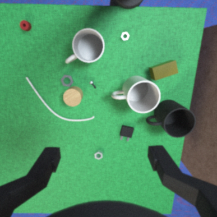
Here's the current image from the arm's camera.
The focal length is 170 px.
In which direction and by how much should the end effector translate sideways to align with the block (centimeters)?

I'd say 16.4 cm right.

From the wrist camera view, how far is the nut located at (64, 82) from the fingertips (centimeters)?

That's about 39.7 cm.

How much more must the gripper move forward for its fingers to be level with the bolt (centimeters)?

The bolt: 38.4 cm.

